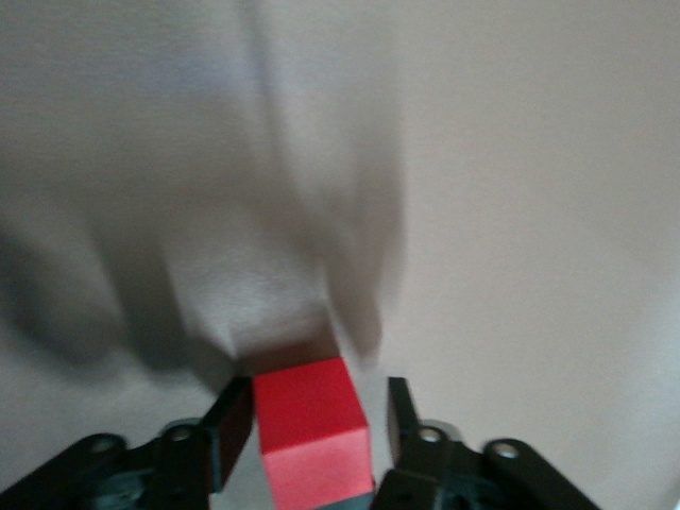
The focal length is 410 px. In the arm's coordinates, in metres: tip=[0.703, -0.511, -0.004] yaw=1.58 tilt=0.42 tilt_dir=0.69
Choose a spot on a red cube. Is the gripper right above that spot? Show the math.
Red cube: at (311, 436)
Spot straight below the gripper: (317, 415)
Offset right in the picture ~ -0.008 m
Offset up in the picture ~ 0.024 m (measured in the arm's xy plane; from this camera angle, the point appears below the landing spot)
Picture right, in the arm's axes = (cos(yaw), sin(yaw)) = (cos(1.58), sin(1.58)) = (-0.009, 1.000)
Picture up, in the arm's axes = (-sin(yaw), cos(yaw)) = (-1.000, -0.009)
Move = offset right * picture right + offset up * picture up = -0.008 * (-0.009, 1.000) + 0.024 * (-1.000, -0.009) = (-0.024, -0.008) m
Goal = tip + move = (0.703, -0.511) + (-0.024, -0.008) = (0.679, -0.519) m
Distance to move = sqrt((-0.024)**2 + (-0.008)**2) = 0.025 m
Lined up (within 0.02 m)? 0.025 >= 0.02, so no
